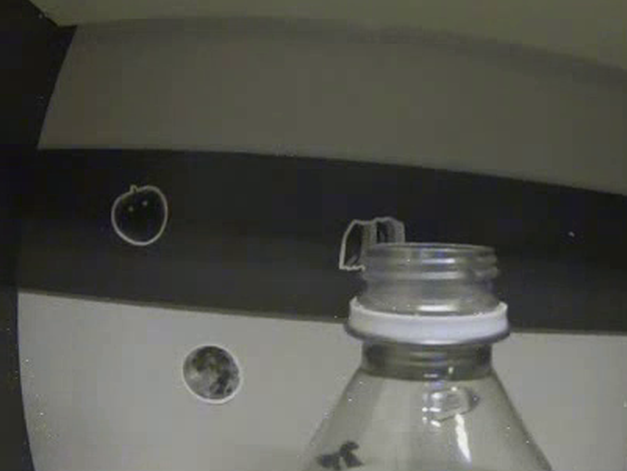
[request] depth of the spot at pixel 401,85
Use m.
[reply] 0.323 m.
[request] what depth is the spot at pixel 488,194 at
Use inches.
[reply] Roughly 12.5 in from the viewpoint.
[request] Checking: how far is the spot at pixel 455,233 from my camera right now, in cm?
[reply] Maybe 31.7 cm.
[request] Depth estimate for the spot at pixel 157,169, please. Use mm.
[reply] Close to 328 mm.
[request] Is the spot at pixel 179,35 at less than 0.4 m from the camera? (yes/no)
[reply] Yes.
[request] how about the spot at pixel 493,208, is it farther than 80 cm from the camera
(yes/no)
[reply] No.
